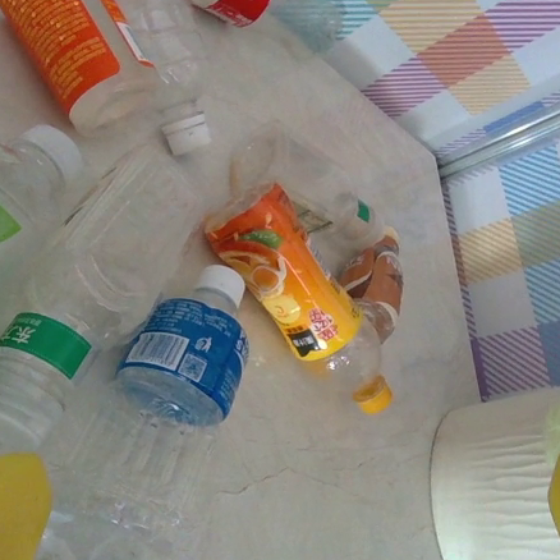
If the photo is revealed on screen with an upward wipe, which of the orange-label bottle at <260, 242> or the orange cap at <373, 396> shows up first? the orange cap
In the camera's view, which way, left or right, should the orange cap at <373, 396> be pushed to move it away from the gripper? right
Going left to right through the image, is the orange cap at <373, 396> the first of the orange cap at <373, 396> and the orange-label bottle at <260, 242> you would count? no
